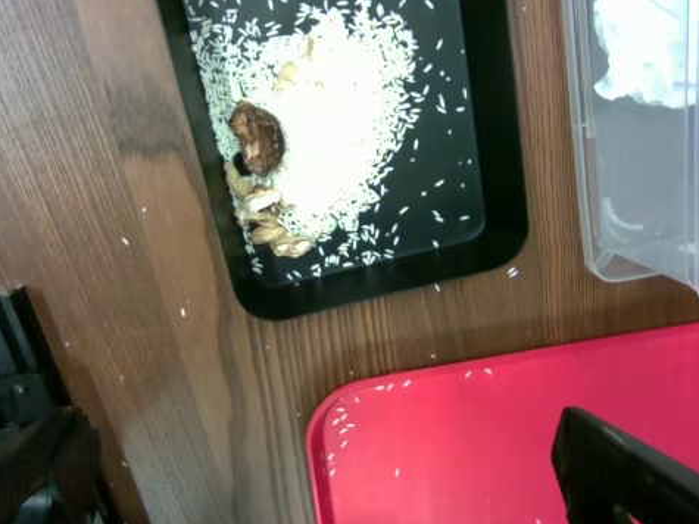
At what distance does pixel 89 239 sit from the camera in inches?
12.13

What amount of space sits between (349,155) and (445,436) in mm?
233

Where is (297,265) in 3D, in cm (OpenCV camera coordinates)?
(-3.6, 0.3, 32.9)

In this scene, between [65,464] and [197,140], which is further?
[197,140]

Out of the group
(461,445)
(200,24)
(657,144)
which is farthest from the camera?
(461,445)

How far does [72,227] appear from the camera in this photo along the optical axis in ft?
1.00

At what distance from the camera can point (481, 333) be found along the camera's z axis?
1.216 ft

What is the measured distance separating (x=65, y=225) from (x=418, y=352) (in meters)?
0.26

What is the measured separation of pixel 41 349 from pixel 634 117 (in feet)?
1.43

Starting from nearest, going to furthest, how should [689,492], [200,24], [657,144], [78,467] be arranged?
[689,492]
[78,467]
[200,24]
[657,144]

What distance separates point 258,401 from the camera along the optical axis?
354mm

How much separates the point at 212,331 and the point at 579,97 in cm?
30.4

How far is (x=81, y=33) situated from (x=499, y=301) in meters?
0.33

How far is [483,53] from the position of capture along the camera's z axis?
31.3 cm

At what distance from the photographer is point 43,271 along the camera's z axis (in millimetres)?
308

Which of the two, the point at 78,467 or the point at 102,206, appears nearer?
the point at 78,467

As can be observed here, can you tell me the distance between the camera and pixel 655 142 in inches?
13.63

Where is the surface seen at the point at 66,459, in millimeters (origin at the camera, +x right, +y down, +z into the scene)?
(-51, 36, 83)

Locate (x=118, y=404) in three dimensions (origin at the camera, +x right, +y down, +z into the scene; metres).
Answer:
(-0.168, 0.103, 0.337)

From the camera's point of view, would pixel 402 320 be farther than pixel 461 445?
No

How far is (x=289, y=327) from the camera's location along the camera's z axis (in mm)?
344

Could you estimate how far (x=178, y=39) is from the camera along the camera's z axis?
0.920ft

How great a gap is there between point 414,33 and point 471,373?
24.8 cm
